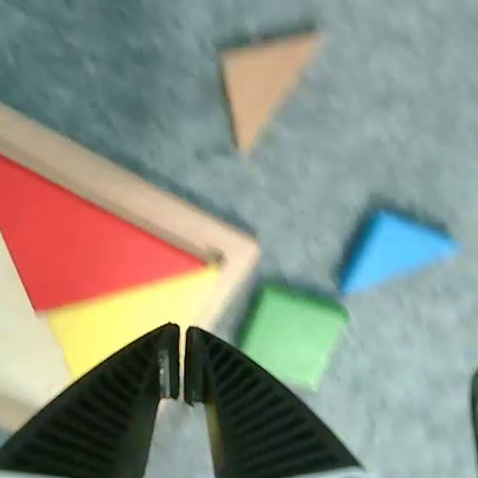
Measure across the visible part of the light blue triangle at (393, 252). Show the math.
Real size ~ 2.6 cm
Edge pixels: (379, 212), (402, 275)
Size in pixels = sqrt((402 - 379)**2 + (275 - 212)**2) = 67 px
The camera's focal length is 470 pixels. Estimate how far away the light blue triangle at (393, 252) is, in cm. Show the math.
Depth = focal length * real size / size in pixels = 470 * 2.6 / 67 = 18.2 cm
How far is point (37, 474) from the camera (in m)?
0.08
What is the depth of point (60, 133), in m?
0.17
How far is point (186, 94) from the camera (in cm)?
16.7
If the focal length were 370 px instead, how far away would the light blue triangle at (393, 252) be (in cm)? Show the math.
Depth = focal length * real size / size in pixels = 370 * 2.6 / 67 = 14.4 cm
